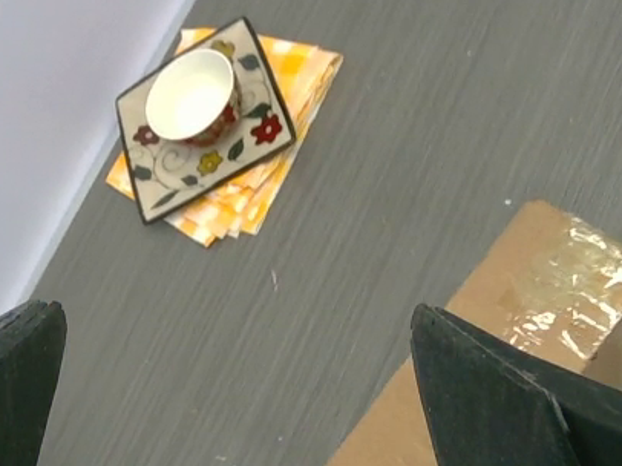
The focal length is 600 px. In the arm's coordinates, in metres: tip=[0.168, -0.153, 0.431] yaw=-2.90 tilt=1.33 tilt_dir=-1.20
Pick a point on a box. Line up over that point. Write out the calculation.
Box: at (570, 296)
Where the gripper would land: (404, 402)
Offset right in the picture ≈ 0.077 m
Offset up in the picture ≈ 0.038 m
Picture right, in the arm's axes = (cos(yaw), sin(yaw)) = (cos(-2.90), sin(-2.90)) = (-0.971, -0.239)
Picture up, in the arm's axes = (-sin(yaw), cos(yaw)) = (0.239, -0.971)
Move = offset right × picture right + offset up × picture up = 0.077 × (-0.971, -0.239) + 0.038 × (0.239, -0.971) = (-0.066, -0.055) m
New position = tip + move = (0.168, -0.153) + (-0.066, -0.055) = (0.102, -0.208) m
Length of the move = √((-0.066)² + (-0.055)²) = 0.086 m
Lined up before the move (within 0.02 m)? 0.086 ≥ 0.02, so no
